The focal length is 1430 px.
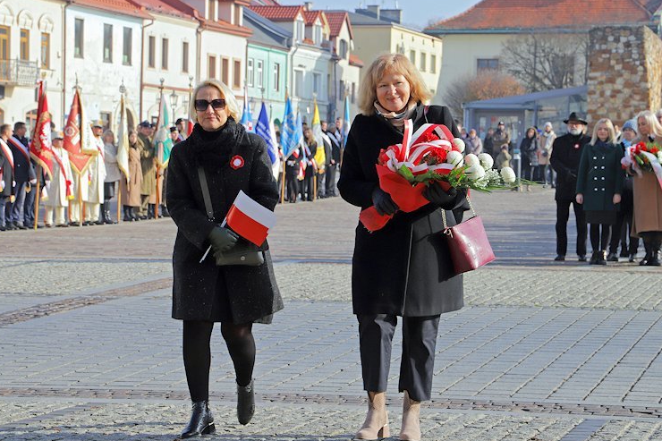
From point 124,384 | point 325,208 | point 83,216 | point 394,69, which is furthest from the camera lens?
point 325,208

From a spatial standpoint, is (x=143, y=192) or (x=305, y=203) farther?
(x=305, y=203)

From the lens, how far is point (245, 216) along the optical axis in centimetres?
681

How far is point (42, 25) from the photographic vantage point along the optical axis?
54.2m

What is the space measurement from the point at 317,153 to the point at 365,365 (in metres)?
29.7

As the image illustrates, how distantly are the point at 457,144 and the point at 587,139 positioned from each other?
11957 mm

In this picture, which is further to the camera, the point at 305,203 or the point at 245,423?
the point at 305,203

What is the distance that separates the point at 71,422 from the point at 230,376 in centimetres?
188

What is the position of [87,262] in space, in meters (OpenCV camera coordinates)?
(-2.89, 0.50, 16.91)

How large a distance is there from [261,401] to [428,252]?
162 centimetres

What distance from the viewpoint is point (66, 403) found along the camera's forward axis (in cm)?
769

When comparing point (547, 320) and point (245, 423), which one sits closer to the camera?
point (245, 423)

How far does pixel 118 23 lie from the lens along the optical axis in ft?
197

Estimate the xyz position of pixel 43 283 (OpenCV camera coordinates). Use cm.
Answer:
(-289, 63, 1433)

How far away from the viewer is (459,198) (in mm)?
6737

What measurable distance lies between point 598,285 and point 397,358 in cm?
567

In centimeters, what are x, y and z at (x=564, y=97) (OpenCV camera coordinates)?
(886, -466, 5420)

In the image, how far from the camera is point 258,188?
22.8 ft

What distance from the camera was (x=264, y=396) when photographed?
8.05 m

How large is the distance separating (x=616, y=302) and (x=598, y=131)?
4.82m

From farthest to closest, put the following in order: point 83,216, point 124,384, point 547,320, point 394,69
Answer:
point 83,216 > point 547,320 > point 124,384 > point 394,69

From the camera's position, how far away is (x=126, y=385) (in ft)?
27.5

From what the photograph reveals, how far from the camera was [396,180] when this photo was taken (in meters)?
6.62
